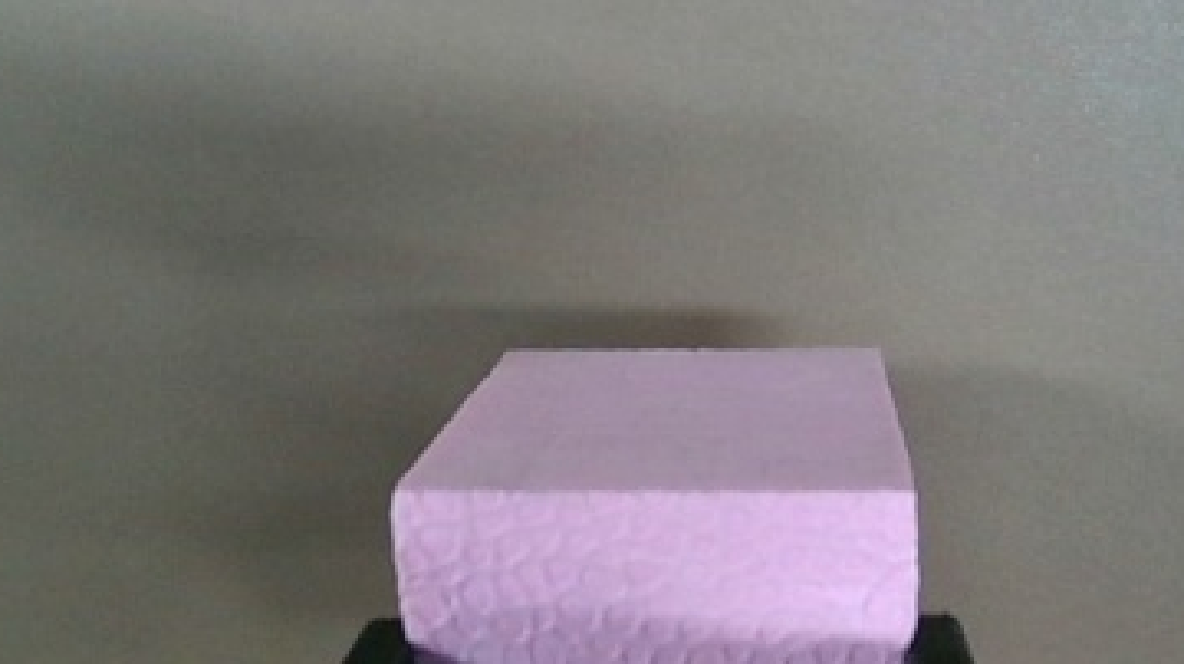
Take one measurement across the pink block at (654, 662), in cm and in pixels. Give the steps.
Physical size ≈ 5.4 cm
Edges: (422, 662), (899, 662)
Apparent size = 899 - 422 = 477 px
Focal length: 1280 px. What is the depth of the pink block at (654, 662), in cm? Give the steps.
Depth = focal length * physical size / apparent size = 1280 * 5.4 / 477 = 14.5 cm
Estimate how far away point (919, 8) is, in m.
0.24
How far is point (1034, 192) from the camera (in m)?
0.24
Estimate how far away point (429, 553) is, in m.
0.14
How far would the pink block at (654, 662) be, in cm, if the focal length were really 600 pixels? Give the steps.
Depth = focal length * physical size / apparent size = 600 * 5.4 / 477 = 6.8 cm
